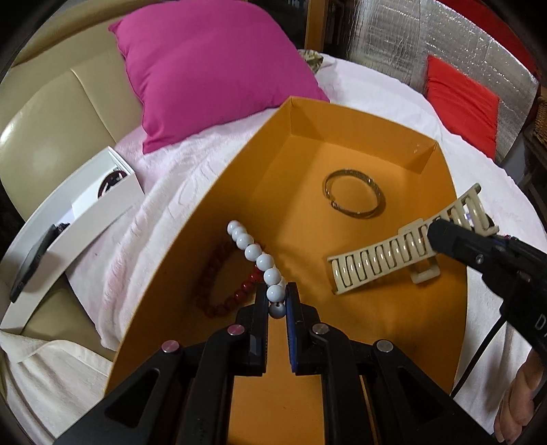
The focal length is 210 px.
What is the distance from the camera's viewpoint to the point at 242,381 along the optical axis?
125mm

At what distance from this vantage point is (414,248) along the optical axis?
0.12 m

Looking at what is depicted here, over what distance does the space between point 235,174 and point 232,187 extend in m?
0.01

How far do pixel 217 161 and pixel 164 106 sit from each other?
12.8 cm

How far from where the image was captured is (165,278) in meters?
0.12

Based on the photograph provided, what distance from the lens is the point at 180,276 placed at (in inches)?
5.28

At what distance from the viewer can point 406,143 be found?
20.8 centimetres

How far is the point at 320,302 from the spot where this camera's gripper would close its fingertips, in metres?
0.05

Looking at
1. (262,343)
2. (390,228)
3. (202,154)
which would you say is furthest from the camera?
(202,154)

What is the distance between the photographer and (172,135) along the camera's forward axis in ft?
0.89

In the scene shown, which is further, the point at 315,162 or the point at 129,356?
the point at 315,162

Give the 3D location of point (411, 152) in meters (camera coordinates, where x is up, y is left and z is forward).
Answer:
(0.106, -0.179, 0.214)

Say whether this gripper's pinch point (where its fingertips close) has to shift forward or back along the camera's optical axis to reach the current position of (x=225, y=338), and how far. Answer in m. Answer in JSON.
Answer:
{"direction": "back", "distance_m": 0.059}

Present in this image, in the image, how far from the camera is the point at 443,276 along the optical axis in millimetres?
130

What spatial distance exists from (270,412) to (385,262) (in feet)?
0.45

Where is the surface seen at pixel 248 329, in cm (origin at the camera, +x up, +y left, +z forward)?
(-3.9, 1.0, 8.0)

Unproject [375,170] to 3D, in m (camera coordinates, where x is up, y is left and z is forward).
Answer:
(0.079, -0.128, 0.231)

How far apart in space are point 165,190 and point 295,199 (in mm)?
145

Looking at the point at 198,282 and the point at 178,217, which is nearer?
the point at 198,282

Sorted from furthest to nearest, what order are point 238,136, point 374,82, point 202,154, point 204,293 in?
point 374,82
point 238,136
point 202,154
point 204,293

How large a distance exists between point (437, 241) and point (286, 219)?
130 mm

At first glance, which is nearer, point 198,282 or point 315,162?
point 198,282

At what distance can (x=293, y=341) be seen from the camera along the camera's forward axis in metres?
0.08

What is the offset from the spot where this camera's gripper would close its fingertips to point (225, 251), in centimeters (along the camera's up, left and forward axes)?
(2.1, 4.0, 4.4)

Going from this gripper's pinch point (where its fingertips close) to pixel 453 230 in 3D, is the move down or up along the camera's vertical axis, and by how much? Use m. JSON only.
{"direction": "up", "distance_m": 0.037}

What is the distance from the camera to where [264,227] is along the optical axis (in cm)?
19.0

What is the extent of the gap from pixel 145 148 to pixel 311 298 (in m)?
0.32
